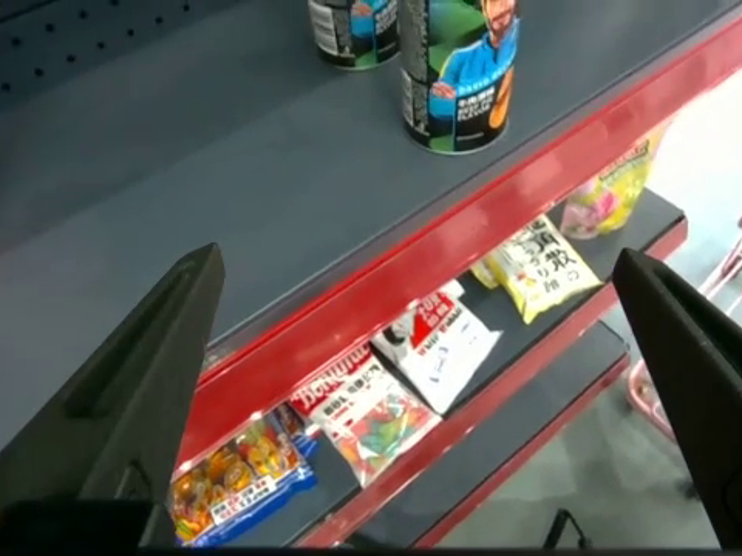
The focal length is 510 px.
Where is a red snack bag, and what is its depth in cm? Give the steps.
Location: (373, 417)
Edge pixels: (330, 440), (397, 380)
Span in the image = sqrt((397 - 330)^2 + (440 - 380)^2) = 90 px
Actual span ≈ 11.0 cm
Distance from the camera = focal length * actual span / span in the image = 510 * 11.0 / 90 = 62.3 cm
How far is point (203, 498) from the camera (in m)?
0.581
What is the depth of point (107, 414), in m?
0.078
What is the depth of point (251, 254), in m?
0.285
